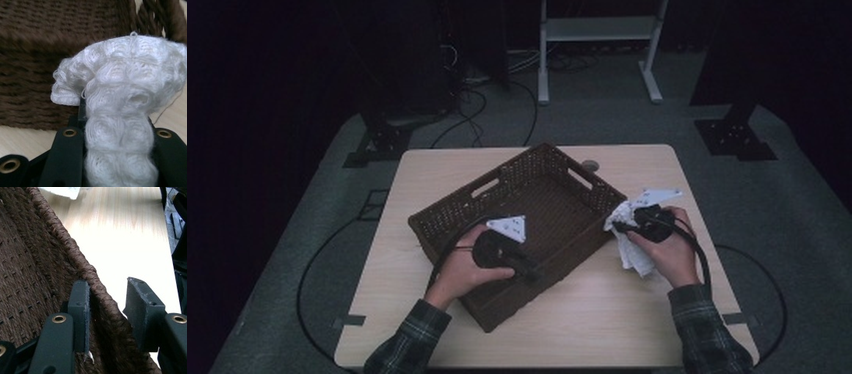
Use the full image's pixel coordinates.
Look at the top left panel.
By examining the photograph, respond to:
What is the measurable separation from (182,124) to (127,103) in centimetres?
16.9

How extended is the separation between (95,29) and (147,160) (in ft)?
0.769

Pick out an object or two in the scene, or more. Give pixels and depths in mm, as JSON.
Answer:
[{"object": "cloth", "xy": [128, 66], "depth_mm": 65}]

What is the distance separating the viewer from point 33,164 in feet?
0.216

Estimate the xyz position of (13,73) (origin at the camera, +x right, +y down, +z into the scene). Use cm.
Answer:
(-4.9, -1.2, 10.3)

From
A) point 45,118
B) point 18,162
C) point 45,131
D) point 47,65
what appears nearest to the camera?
point 18,162

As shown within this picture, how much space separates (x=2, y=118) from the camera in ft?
0.520

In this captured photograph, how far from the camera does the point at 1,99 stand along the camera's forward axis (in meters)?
0.130

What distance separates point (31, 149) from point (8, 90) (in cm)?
7.9

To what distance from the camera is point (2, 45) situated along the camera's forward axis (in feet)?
0.261

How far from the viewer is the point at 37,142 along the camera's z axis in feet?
0.575

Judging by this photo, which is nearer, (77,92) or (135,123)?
(135,123)

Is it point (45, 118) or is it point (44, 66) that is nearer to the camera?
point (44, 66)

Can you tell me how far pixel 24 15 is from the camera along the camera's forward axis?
26.3cm

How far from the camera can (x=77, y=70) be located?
0.249 ft

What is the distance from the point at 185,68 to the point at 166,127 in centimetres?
15.1

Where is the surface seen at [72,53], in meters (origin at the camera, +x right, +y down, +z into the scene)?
(-0.009, -0.017, 0.071)

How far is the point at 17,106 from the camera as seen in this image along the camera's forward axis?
137 millimetres
